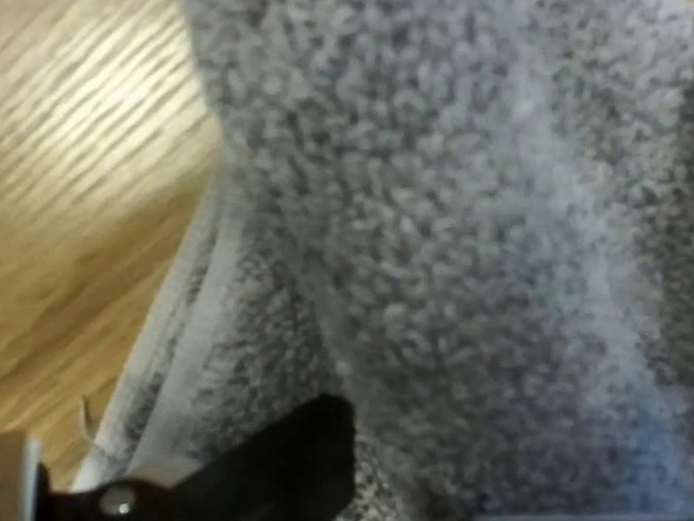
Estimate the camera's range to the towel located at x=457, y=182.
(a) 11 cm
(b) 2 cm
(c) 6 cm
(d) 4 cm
a
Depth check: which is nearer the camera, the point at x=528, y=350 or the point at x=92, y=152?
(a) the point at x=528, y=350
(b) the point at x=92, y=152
a
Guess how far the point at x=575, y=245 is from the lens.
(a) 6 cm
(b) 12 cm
b
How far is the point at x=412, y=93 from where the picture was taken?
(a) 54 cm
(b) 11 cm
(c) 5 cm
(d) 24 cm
b
